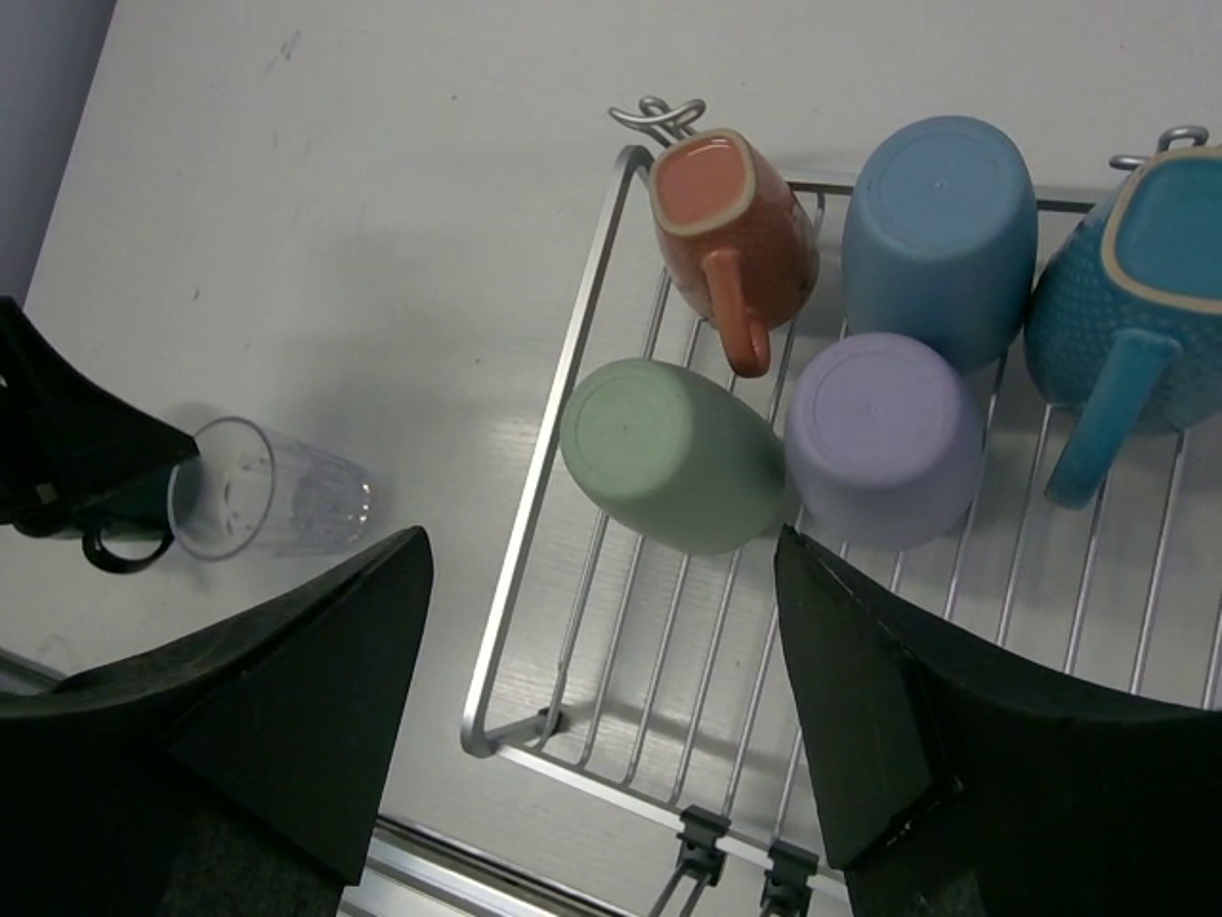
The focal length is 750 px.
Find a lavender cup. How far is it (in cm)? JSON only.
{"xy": [884, 430], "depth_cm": 23.7}
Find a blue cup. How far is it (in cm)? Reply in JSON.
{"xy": [940, 224], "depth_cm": 24.3}
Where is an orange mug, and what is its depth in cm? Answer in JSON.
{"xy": [736, 234], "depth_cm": 29.3}
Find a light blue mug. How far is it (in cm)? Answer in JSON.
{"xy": [1127, 304], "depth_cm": 22.5}
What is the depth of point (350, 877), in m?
0.11
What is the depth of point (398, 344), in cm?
51.0
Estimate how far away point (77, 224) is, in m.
0.67
